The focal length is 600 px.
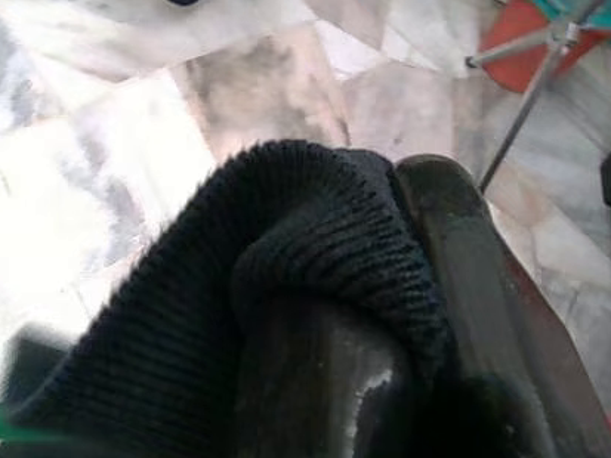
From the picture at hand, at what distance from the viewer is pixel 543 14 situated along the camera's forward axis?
1250 millimetres

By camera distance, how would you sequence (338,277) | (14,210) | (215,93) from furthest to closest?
(215,93) → (14,210) → (338,277)

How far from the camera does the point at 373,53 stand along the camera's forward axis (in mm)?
1347

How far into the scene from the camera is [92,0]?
1139mm

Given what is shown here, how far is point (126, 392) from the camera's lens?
2.70 inches

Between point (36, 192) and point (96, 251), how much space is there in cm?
13.6

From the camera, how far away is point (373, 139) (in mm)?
1229

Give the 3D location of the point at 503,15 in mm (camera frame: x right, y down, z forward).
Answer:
(460, -495, 1373)

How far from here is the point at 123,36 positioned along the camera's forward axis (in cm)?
112.7

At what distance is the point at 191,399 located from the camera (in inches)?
2.78

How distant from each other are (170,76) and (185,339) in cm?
112.1

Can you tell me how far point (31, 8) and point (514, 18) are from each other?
1.009 meters

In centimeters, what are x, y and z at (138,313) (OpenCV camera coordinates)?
(-1.9, 1.0, 6.9)

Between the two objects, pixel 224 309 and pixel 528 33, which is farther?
pixel 528 33

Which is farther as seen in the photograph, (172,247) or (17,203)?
(17,203)

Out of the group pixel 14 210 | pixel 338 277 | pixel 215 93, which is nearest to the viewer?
pixel 338 277

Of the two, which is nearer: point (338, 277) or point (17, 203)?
point (338, 277)

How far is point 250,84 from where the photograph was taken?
1.181m

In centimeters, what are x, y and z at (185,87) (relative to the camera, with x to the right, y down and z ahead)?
(-22.5, -26.6, 112.2)

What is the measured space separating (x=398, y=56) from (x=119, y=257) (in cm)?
79.9

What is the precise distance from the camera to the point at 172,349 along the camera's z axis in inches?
2.71

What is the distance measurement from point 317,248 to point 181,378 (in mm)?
23

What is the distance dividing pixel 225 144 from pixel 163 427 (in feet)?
3.446
